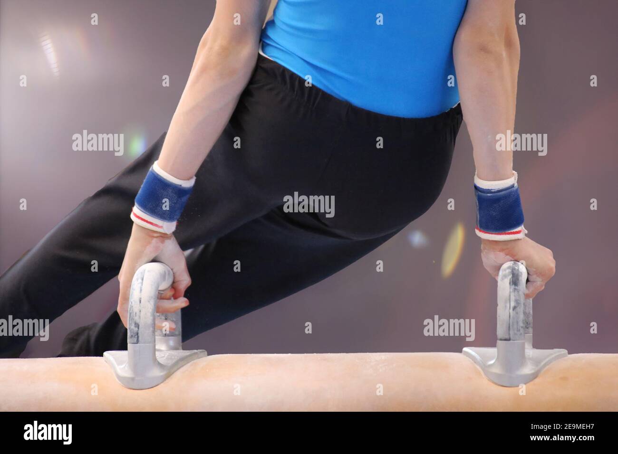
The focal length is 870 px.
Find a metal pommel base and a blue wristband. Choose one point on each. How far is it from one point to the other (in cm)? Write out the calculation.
Metal pommel base: at (148, 365), depth ≈ 100.3 cm
Blue wristband: at (160, 200), depth ≈ 109.3 cm
Difference in the image plane ≈ 19.2 cm
Depth difference = 109.3 - 100.3 = 9.0 cm
Total distance = sqrt(difference in the image plane^2 + depth difference^2) = sqrt(19.2^2 + 9.0^2) = 21.2 cm
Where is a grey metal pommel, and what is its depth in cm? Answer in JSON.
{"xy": [512, 335], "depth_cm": 99.0}
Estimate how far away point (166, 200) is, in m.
1.095
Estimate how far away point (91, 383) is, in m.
1.010
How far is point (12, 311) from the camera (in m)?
1.342
